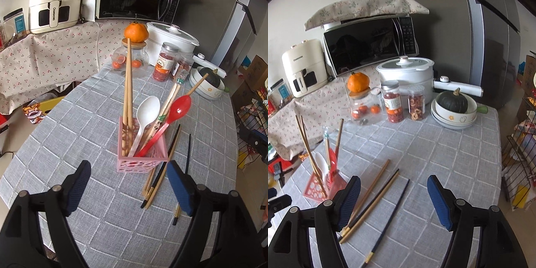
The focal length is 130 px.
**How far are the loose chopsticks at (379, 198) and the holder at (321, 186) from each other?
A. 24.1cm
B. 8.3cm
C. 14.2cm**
C

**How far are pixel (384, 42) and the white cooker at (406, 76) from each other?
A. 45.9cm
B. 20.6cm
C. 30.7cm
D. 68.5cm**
C

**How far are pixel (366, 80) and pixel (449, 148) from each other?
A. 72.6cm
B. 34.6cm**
B

